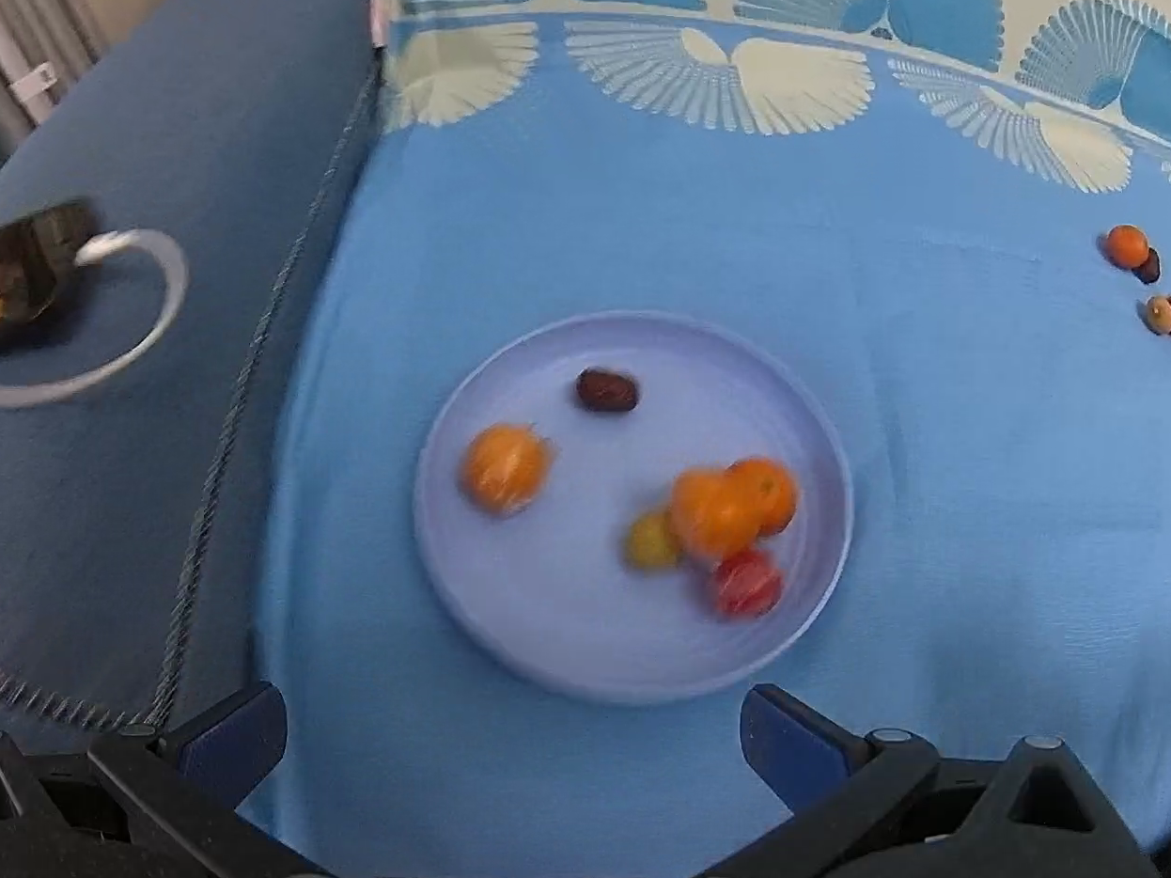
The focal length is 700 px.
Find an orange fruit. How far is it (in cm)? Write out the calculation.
Location: (771, 483)
Opposite edges: (750, 458), (787, 526)
Span in the image = √((787 − 750)² + (526 − 458)²) = 77 px
Physical span ≈ 3.5 cm
Depth = focal length × physical span / span in the image = 700 × 3.5 / 77 = 31.8 cm
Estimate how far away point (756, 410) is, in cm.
33.7
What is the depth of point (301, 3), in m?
0.400
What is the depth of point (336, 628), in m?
0.312
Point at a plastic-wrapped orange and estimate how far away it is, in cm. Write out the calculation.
Location: (713, 509)
Opposite edges: (715, 468), (715, 560)
Span in the image = 560 − 468 = 92 px
Physical span ≈ 3.8 cm
Depth = focal length × physical span / span in the image = 700 × 3.8 / 92 = 28.9 cm
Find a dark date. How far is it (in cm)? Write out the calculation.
Location: (603, 390)
Opposite edges: (575, 391), (639, 391)
Span in the image = 639 − 575 = 64 px
Physical span ≈ 3.2 cm
Depth = focal length × physical span / span in the image = 700 × 3.2 / 64 = 35.0 cm
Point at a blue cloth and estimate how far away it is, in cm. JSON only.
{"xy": [1053, 462], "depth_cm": 31.2}
